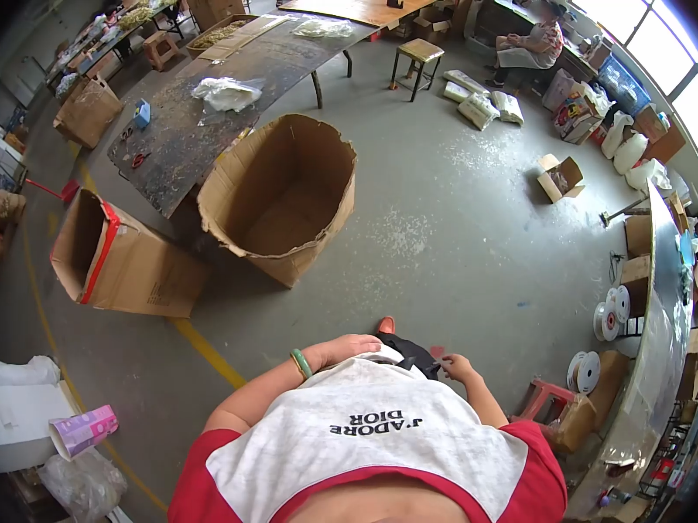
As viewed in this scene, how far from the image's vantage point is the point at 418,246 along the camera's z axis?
4.819 feet

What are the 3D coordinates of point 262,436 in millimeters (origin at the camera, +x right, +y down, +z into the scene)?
(-84, 171, 211)

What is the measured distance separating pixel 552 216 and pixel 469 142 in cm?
81.6

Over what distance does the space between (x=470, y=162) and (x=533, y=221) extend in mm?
604

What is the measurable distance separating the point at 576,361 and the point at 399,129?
199.4 centimetres

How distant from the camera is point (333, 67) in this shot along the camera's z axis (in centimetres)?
173.5

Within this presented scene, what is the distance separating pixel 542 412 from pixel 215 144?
2358mm

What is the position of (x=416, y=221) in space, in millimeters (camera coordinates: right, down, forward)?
(392, -231, 1508)

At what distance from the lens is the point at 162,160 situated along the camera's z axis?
931 mm

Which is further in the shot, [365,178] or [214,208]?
[365,178]

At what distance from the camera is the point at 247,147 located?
1023mm

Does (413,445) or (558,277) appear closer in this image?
(413,445)

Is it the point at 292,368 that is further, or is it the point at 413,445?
the point at 292,368

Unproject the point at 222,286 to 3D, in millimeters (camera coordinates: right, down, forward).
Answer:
(-702, 138, 1377)

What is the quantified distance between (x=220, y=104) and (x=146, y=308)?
39.09 inches

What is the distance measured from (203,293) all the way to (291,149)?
2.974ft

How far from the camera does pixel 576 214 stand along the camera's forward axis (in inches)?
58.87

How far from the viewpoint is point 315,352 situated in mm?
450

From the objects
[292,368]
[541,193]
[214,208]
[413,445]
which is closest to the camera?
[413,445]

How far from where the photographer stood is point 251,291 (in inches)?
54.58

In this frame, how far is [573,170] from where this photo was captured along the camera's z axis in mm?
1451

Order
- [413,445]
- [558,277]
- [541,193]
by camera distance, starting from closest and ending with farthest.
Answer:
[413,445]
[558,277]
[541,193]

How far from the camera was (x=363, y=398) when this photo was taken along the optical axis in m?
0.272
